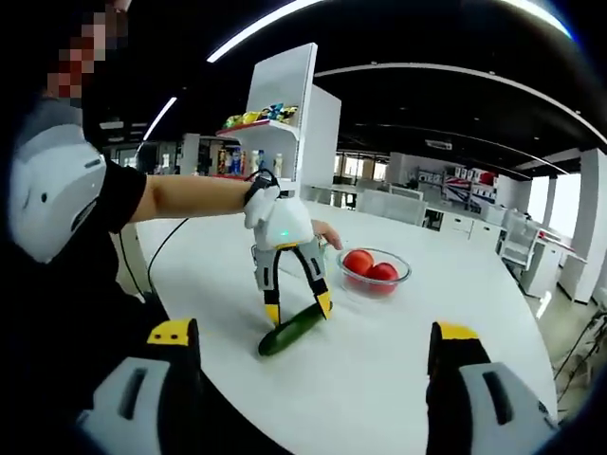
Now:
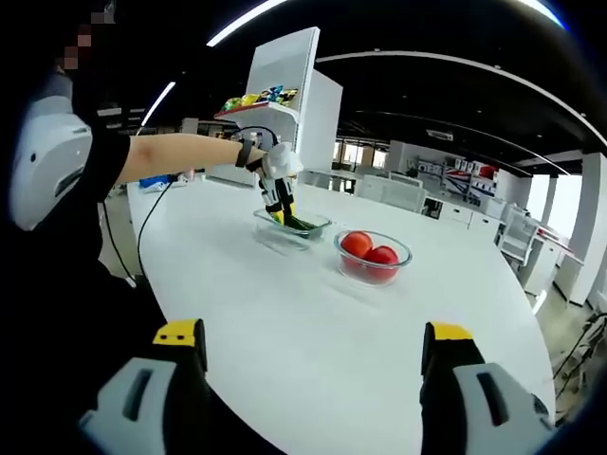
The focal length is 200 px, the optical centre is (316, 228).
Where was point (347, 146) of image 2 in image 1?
[347, 159]
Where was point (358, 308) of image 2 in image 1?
[360, 323]
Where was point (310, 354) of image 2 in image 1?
[317, 367]
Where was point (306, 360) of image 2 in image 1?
[313, 372]
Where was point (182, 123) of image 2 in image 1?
[184, 138]
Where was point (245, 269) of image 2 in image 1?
[252, 288]
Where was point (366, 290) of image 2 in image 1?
[368, 305]
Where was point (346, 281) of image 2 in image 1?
[349, 297]
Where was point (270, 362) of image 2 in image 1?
[280, 374]
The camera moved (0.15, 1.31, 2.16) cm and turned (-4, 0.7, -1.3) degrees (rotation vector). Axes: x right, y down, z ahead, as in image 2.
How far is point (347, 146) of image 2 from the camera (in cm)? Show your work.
In image 1: (347, 159)
Lens distortion: small
Corrected for the turn = (347, 159) rotated by (4, -0.7, 1.3) degrees = (347, 144)
Shift in y = 144 − 146 = -2 px, too small to triangulate
Estimated depth ≈ 575.7 cm
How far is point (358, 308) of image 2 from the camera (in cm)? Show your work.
In image 1: (360, 323)
Lens distortion: too large to triangulate
Estimated depth ≈ 31.2 cm
